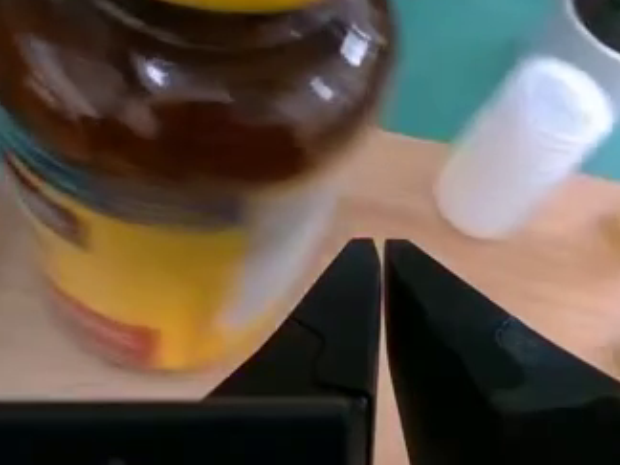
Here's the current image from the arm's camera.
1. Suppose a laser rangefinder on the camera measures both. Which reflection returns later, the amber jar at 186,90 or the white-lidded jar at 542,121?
the white-lidded jar
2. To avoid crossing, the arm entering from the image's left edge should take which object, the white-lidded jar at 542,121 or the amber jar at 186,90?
the amber jar
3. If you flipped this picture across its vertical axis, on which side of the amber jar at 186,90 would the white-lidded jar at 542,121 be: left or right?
left
